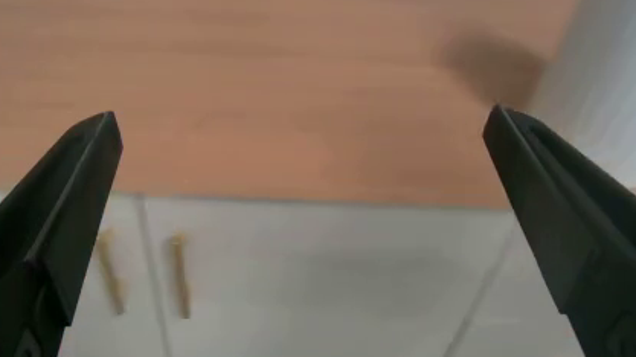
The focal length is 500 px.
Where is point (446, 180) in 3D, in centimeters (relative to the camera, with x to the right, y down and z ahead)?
(12.1, 0.1, 49.4)

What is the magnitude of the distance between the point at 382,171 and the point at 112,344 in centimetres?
48.1

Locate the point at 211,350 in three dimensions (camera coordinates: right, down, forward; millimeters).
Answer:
(-155, 246, 721)

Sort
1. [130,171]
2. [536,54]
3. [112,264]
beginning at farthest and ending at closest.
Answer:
[536,54]
[112,264]
[130,171]

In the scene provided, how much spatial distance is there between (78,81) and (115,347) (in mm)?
391

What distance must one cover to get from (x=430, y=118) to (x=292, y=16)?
0.29m

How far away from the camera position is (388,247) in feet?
1.83

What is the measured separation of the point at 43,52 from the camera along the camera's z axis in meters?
0.59

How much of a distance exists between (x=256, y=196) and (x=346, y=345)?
0.35 metres

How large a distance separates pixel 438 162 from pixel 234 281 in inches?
10.63

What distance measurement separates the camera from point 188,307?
0.58 m

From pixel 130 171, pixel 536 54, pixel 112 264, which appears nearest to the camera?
pixel 130 171

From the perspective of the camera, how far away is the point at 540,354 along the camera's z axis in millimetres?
782

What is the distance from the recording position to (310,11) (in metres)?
0.76

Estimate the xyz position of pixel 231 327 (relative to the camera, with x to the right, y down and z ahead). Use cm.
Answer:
(-11.8, 19.9, 67.3)

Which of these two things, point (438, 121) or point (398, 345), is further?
point (398, 345)

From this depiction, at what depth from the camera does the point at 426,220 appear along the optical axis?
52.6 cm

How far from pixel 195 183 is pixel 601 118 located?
383 millimetres

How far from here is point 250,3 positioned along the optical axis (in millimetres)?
758

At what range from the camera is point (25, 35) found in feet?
2.03

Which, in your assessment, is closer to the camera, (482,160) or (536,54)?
(482,160)

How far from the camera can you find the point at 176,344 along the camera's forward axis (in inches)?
27.88
